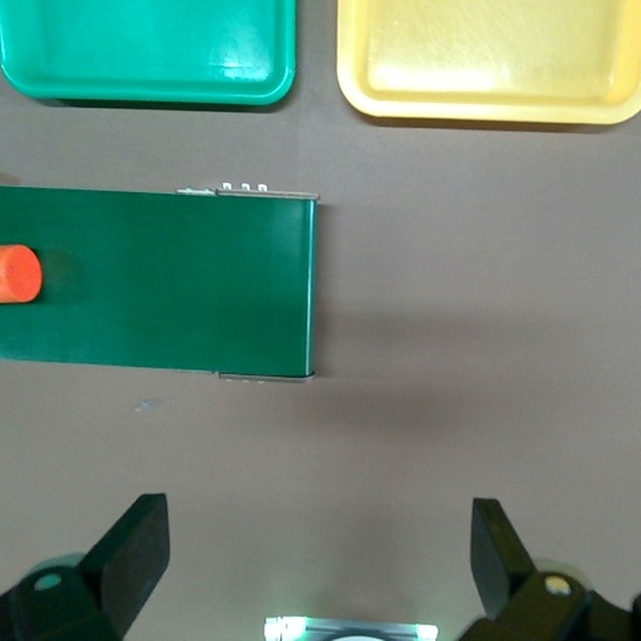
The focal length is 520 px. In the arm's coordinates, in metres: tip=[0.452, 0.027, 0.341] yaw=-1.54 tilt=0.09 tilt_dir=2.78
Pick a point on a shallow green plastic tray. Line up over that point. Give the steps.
Shallow green plastic tray: pixel (226, 52)
Where the gripper would land: (356, 312)
Offset right in the picture: about -0.111 m
Offset up in the picture: about 0.236 m
Picture right, in the arm's axes = (cos(yaw), sin(yaw)) = (cos(-1.54), sin(-1.54)) = (0.031, -1.000)
Picture up, in the arm's axes = (-sin(yaw), cos(yaw)) = (1.000, 0.031)
Move = offset right * picture right + offset up * picture up = -0.111 * (0.031, -1.000) + 0.236 * (1.000, 0.031) = (0.233, 0.118) m
New position = tip + move = (0.452, 0.027) + (0.233, 0.118) = (0.685, 0.145) m
Length of the move = sqrt(0.233^2 + 0.118^2) = 0.261 m
Lined up before moving (within 0.02 m)? 0.261 >= 0.02, so no
